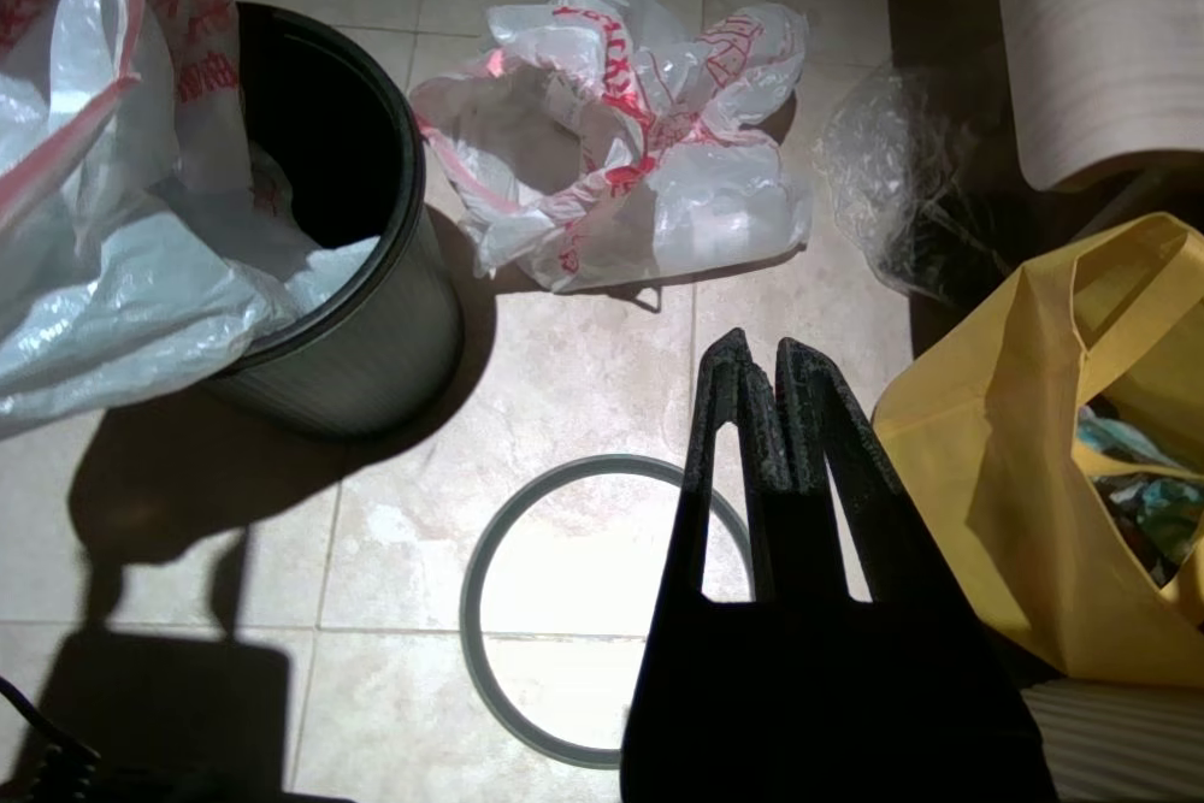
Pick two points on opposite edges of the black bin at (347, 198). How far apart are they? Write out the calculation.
True span ≈ 29.4 cm
Edge pixels: (328, 435), (360, 48)
Span in the image = √((360 - 328)² + (435 - 48)²) = 388 px
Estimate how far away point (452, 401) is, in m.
0.70
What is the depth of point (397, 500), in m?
0.67
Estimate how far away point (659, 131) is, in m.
0.59
